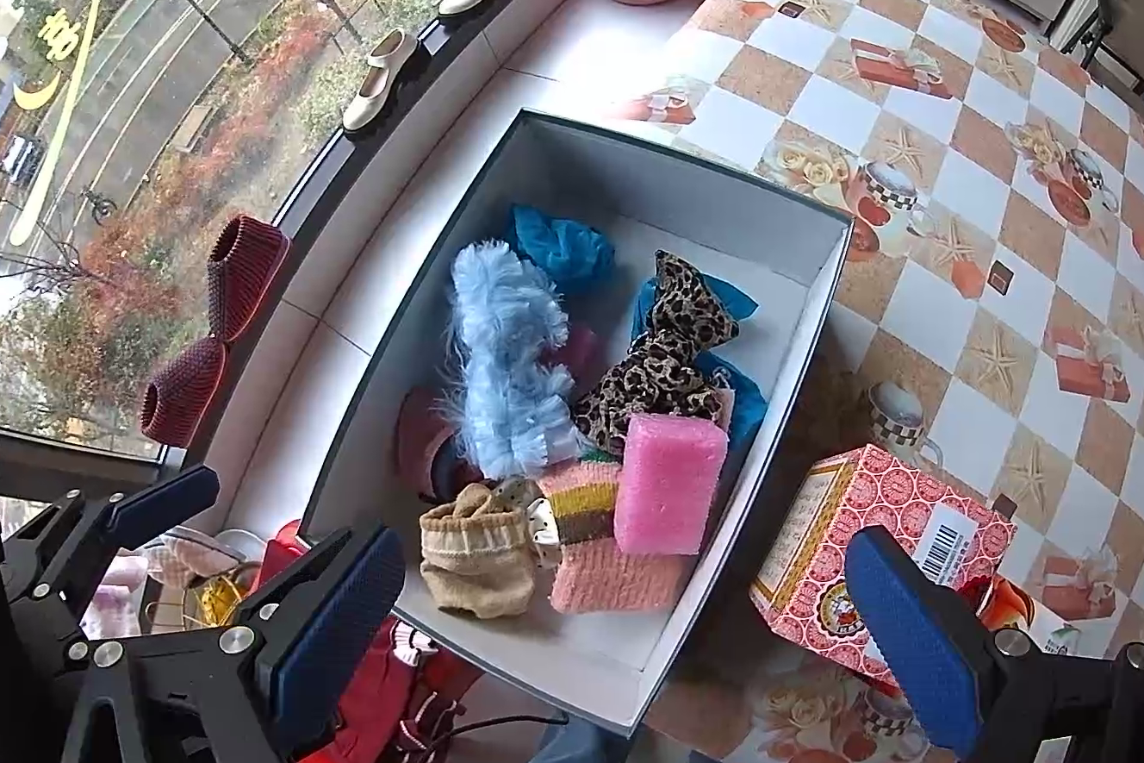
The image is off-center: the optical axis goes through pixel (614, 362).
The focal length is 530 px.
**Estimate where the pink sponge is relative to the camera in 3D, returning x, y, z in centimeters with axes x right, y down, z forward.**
(2.5, 3.7, 24.1)

